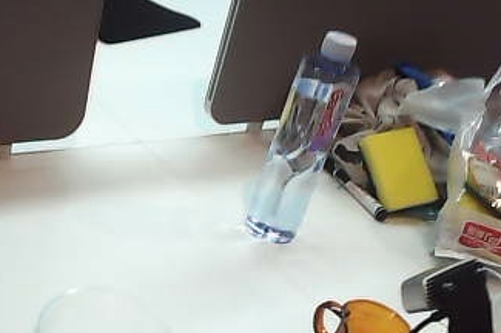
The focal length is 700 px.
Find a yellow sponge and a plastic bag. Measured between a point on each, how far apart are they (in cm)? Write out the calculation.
Yellow sponge: pixel (396, 167), depth ≈ 90.6 cm
Plastic bag: pixel (497, 210), depth ≈ 83.9 cm
Difference in the image plane ≈ 11.4 cm
Depth difference = 90.6 - 83.9 = 6.7 cm
Straight-line distance = sqrt(difference in the image plane^2 + depth difference^2) = sqrt(11.4^2 + 6.7^2) = 13.2 cm
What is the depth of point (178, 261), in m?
0.741
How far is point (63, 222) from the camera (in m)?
0.758
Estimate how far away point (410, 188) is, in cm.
90.4
